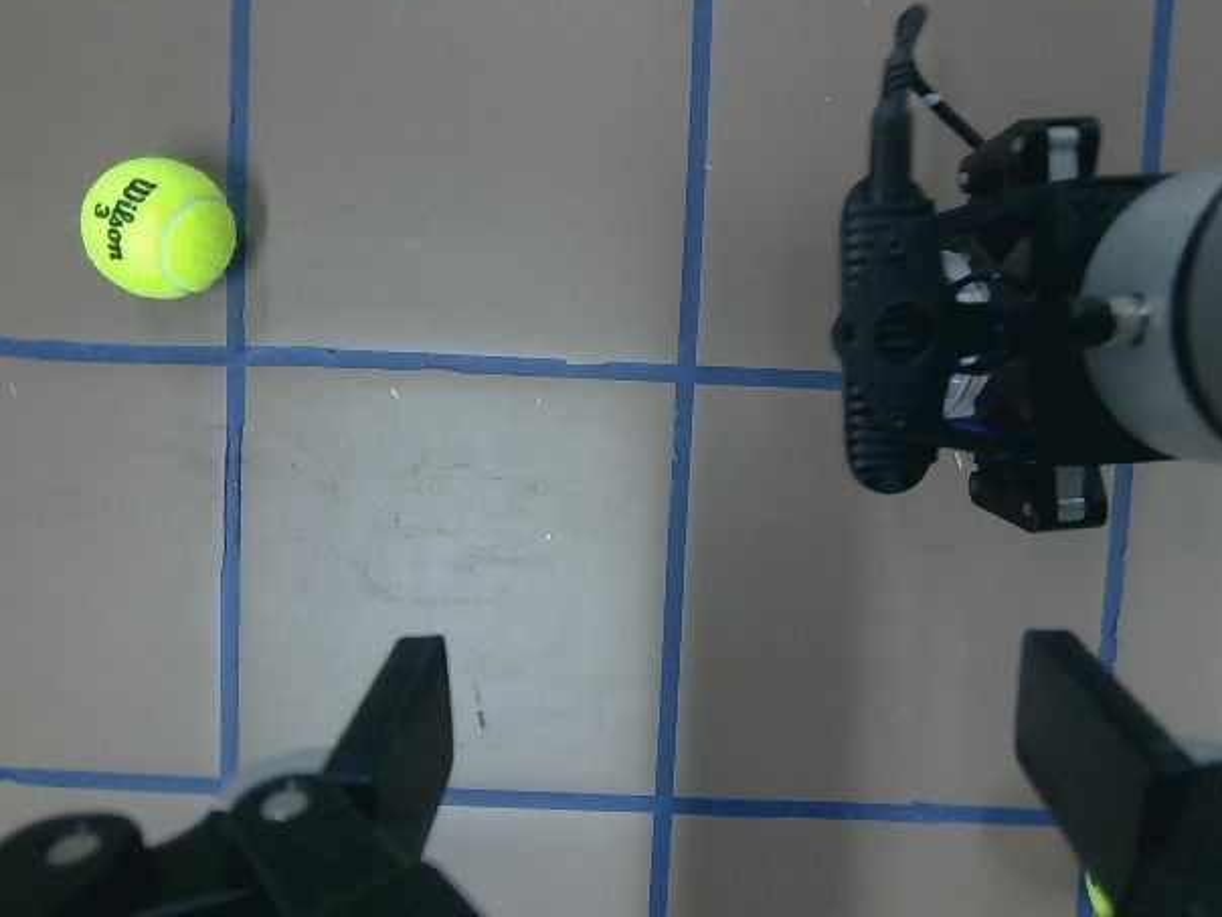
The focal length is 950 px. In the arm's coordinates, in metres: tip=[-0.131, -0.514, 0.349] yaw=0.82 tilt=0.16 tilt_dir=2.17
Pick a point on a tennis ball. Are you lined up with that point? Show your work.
Tennis ball: at (158, 233)
Going straight down, the gripper lands at: (679, 467)
Gap right in the image ~ -0.241 m
Gap up in the image ~ 0.118 m
Image right, in the arm's axes = (cos(yaw), sin(yaw)) = (cos(0.82), sin(0.82)) = (0.682, 0.731)
Image up, in the arm's axes = (-sin(yaw), cos(yaw)) = (-0.731, 0.682)
Move = gap right * image right + gap up * image up = -0.241 * (0.682, 0.731) + 0.118 * (-0.731, 0.682) = (-0.251, -0.096) m
Goal = tip + move = (-0.131, -0.514) + (-0.251, -0.096) = (-0.382, -0.610) m
Distance to move = sqrt((-0.251)**2 + (-0.096)**2) = 0.269 m
Lined up (within 0.02 m)? 0.269 >= 0.02, so no
